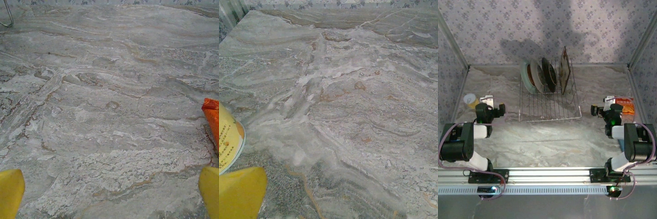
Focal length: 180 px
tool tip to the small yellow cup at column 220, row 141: 13 centimetres.
